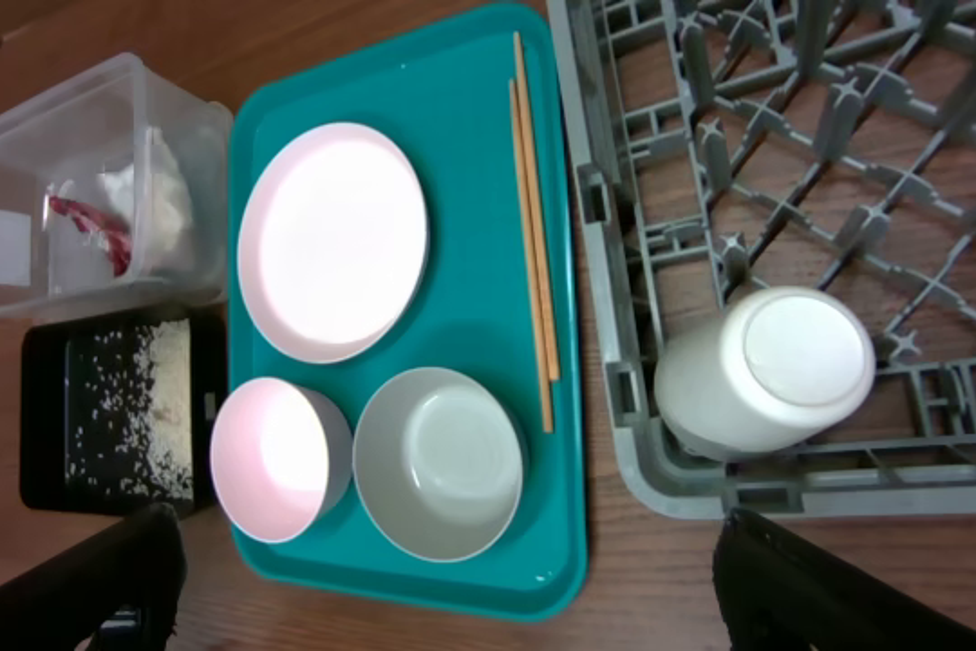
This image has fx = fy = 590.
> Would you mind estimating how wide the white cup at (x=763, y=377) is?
62 mm.
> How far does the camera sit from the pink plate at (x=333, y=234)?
468 mm.
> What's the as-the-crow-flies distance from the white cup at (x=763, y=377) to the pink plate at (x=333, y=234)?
337 mm.
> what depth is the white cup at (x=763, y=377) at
221 mm.
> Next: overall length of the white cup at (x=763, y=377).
95 mm.
